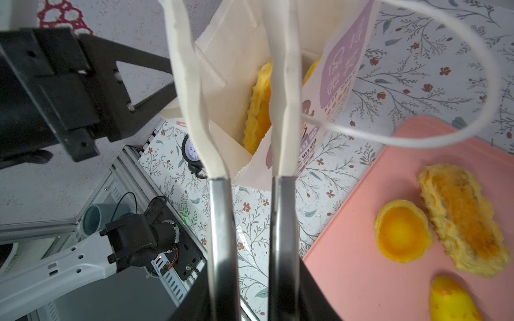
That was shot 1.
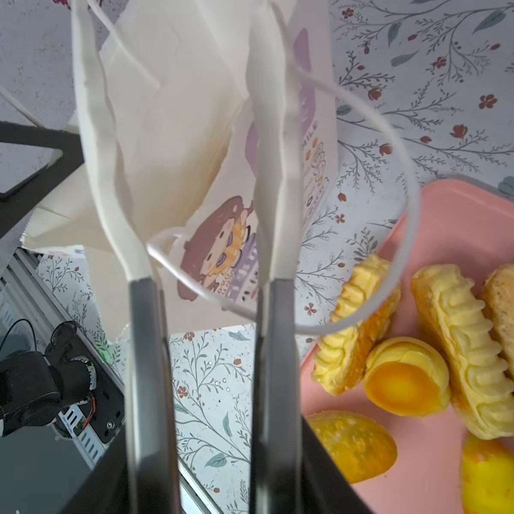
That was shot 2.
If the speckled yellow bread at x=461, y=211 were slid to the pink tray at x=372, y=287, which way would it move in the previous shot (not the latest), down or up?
down
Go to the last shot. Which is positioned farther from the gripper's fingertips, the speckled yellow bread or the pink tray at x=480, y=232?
pink tray
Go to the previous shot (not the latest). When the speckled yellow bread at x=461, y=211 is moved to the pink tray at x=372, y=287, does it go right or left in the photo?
left
